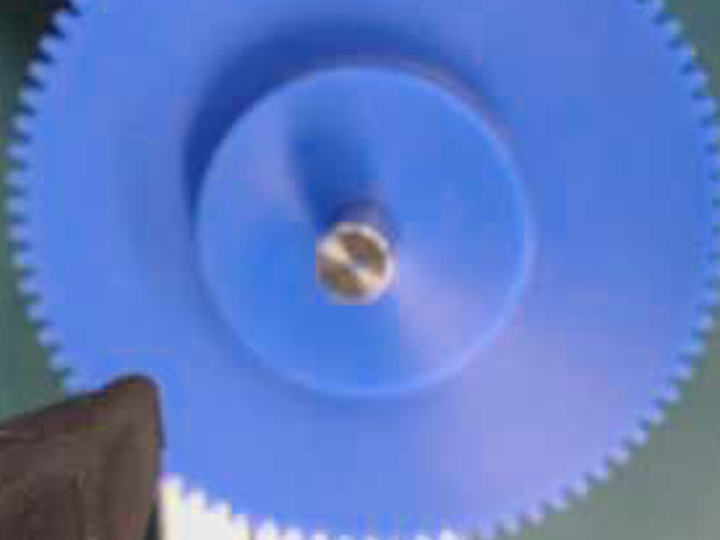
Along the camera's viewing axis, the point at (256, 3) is 28.3 cm out.
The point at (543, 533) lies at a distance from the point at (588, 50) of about 12.3 cm.
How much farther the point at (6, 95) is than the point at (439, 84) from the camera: 7.3 cm.
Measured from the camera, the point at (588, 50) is 28.0 cm away.
